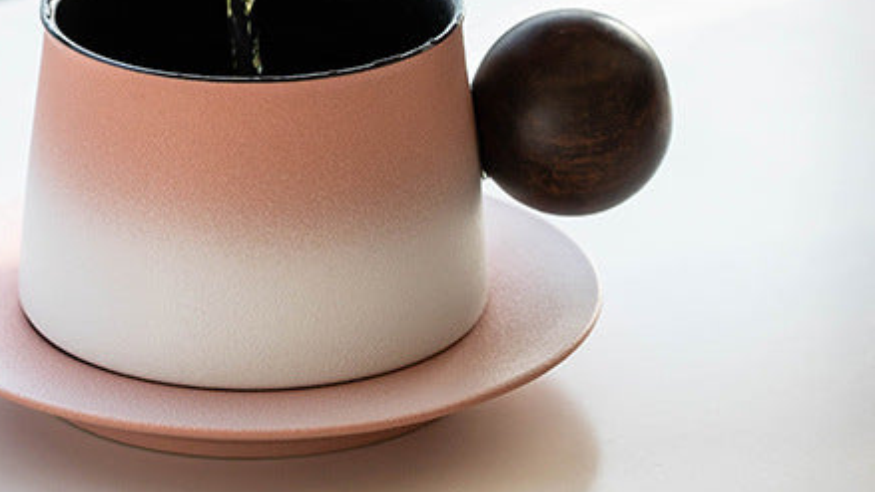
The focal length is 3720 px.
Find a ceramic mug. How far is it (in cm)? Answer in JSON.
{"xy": [299, 158], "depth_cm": 76.3}
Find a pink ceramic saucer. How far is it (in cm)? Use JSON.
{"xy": [252, 421], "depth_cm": 75.6}
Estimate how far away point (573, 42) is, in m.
0.796
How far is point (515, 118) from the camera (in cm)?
80.0
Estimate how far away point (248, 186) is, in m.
0.762
